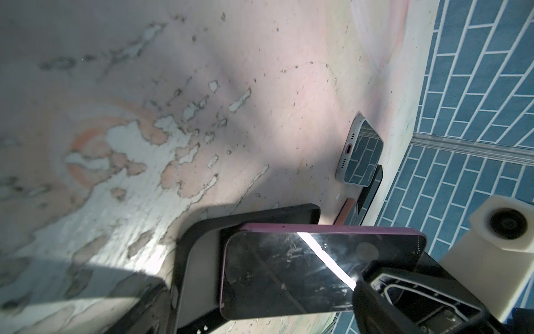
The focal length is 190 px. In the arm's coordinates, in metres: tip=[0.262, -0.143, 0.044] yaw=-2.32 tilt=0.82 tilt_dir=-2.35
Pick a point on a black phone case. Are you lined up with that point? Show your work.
Black phone case: pixel (199, 254)
Where the gripper would land if it went straight down: (218, 254)
Offset right in the picture ≈ -0.010 m
Offset up in the picture ≈ 0.005 m
Picture right, in the arm's axes = (cos(yaw), sin(yaw)) = (cos(-2.32), sin(-2.32)) = (-0.681, -0.732)
Picture up, in the arm's axes = (-sin(yaw), cos(yaw)) = (0.732, -0.681)
Move = offset right × picture right + offset up × picture up = -0.010 × (-0.681, -0.732) + 0.005 × (0.732, -0.681) = (0.010, 0.004) m
Goal = tip + move = (0.262, -0.143) + (0.010, 0.004) = (0.272, -0.139) m
Length of the move = √(0.010² + 0.004²) = 0.011 m
Lined up (within 0.02 m)? 0.011 < 0.02, so yes
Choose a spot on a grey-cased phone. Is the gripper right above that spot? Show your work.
Grey-cased phone: pixel (361, 153)
Where the gripper would land if it went straight down: (218, 254)
Offset right in the picture ≈ 0.210 m
Offset up in the picture ≈ 0.009 m
Picture right, in the arm's axes = (cos(yaw), sin(yaw)) = (cos(-2.32), sin(-2.32)) = (-0.681, -0.732)
Picture up, in the arm's axes = (-sin(yaw), cos(yaw)) = (0.732, -0.681)
Move = offset right × picture right + offset up × picture up = 0.210 × (-0.681, -0.732) + 0.009 × (0.732, -0.681) = (-0.136, -0.160) m
Goal = tip + move = (0.262, -0.143) + (-0.136, -0.160) = (0.126, -0.303) m
Length of the move = √((-0.136)² + (-0.160)²) = 0.210 m
Lined up (within 0.02 m)? 0.210 ≥ 0.02, so no
